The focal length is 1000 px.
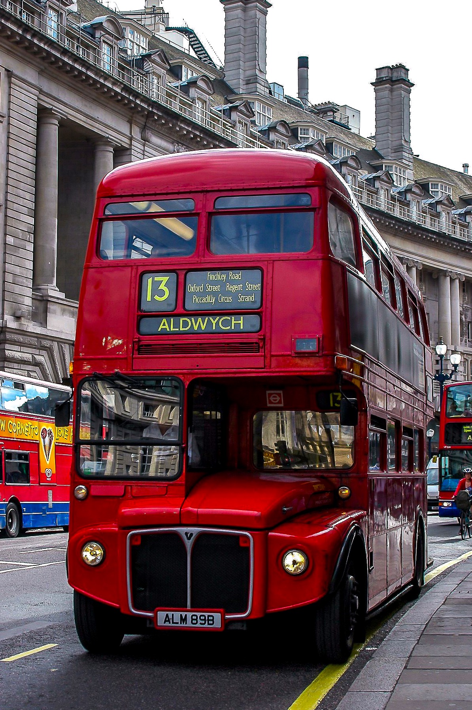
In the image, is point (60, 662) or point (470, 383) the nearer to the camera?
point (60, 662)

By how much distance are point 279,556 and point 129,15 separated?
71.2 metres

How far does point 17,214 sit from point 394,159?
4473 cm

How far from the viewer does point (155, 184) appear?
28.2 ft

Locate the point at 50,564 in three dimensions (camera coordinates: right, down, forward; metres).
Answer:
(-3.18, 3.60, 17.25)

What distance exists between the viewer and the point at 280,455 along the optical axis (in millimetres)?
8719

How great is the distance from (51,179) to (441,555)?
2715 centimetres

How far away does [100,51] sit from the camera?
145 feet

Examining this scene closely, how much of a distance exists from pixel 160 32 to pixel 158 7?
3642 millimetres

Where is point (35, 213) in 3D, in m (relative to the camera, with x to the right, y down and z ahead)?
(-8.24, -5.83, 41.25)

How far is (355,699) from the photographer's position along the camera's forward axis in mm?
6387

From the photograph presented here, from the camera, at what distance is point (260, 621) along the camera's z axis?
7.44 m

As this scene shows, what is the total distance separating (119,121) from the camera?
4588cm

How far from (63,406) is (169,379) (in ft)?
3.79

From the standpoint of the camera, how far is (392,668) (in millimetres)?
7324

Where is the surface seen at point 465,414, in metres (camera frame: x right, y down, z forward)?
(7.21, 1.87, 31.47)

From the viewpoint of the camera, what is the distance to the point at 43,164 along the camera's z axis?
41.6 meters

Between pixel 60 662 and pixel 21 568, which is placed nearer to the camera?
pixel 60 662

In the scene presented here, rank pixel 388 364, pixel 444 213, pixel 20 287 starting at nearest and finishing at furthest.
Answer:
pixel 388 364
pixel 20 287
pixel 444 213

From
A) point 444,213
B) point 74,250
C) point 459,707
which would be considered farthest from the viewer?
point 444,213

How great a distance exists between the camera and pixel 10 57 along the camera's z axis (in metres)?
38.3

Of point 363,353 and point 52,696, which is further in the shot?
point 363,353

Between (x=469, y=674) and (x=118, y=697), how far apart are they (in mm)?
2426
